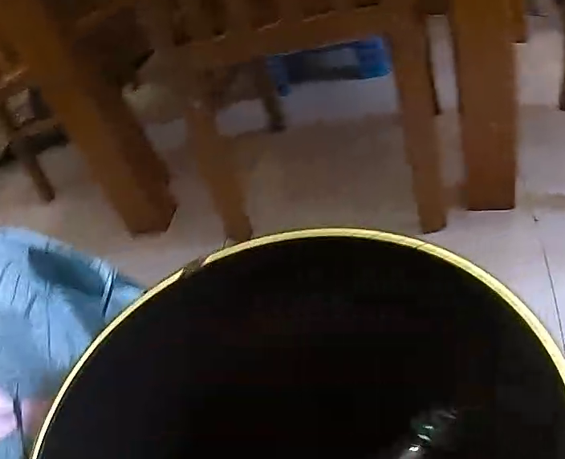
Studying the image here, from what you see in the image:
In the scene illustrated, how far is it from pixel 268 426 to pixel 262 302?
0.302 ft

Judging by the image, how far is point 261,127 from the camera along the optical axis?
50.94 inches

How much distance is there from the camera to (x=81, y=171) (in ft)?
4.764

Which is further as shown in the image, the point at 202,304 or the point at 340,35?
the point at 340,35

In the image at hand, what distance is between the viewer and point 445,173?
3.136 feet

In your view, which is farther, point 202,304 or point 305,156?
point 305,156

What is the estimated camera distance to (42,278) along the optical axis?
1.148 feet

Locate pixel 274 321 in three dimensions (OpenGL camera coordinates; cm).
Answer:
(-0.5, -5.2, -27.6)

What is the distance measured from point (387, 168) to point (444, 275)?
0.823 meters

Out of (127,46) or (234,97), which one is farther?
(234,97)

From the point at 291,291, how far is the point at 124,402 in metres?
0.109

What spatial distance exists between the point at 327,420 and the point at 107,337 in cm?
15.2

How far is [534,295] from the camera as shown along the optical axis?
689 mm

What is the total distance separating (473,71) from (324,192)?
1.374 ft

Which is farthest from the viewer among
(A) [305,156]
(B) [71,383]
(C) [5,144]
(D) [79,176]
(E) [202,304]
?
(C) [5,144]

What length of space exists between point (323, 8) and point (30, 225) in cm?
107.6

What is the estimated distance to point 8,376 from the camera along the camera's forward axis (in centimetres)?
22.4

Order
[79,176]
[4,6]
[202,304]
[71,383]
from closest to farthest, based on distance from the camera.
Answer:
[71,383]
[202,304]
[4,6]
[79,176]

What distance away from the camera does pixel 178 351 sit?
10.34 inches

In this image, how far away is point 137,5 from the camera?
670 mm

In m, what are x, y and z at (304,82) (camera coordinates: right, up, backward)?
(0.067, 0.451, -1.451)

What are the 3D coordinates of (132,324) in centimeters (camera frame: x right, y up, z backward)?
(-7.9, -4.8, -24.7)

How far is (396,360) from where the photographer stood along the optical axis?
0.874 ft
